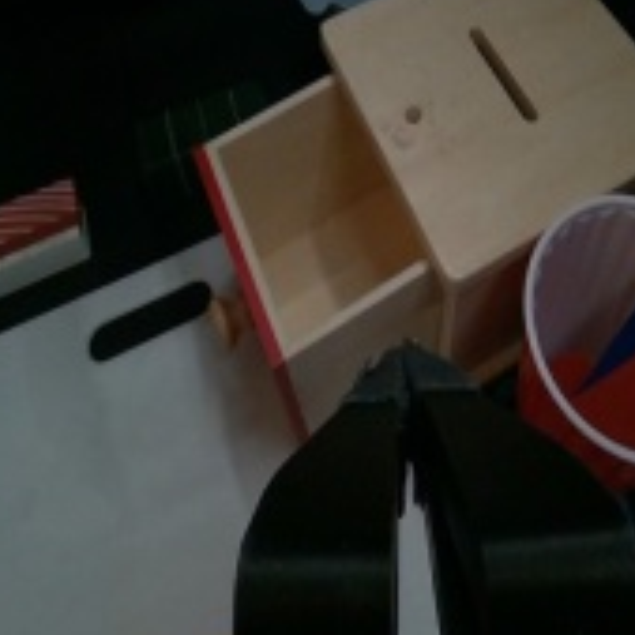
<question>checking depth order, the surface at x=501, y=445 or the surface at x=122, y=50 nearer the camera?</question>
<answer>surface at x=501, y=445</answer>
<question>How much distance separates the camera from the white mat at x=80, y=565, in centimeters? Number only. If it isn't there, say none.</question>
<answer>32.7</answer>
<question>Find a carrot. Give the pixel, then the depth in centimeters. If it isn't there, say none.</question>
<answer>none</answer>
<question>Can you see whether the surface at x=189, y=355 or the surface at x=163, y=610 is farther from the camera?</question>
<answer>surface at x=189, y=355</answer>
